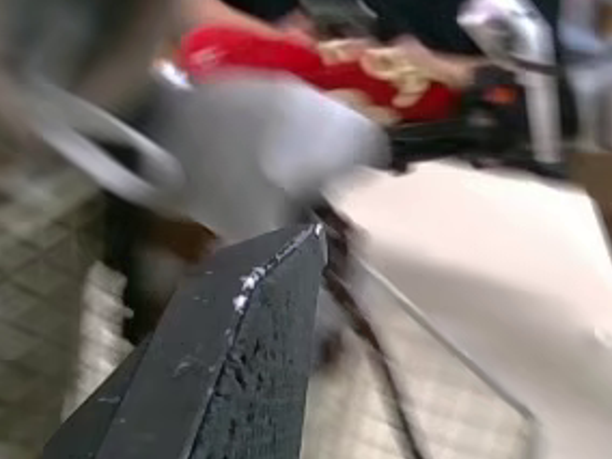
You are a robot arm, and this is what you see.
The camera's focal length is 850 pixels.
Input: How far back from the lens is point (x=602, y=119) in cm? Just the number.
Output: 50.9
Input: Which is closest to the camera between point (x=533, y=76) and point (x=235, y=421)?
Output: point (x=235, y=421)
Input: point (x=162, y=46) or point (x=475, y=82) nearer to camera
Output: point (x=162, y=46)
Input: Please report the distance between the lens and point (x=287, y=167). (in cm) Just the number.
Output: 22.4
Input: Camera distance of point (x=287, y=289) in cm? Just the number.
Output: 8.8
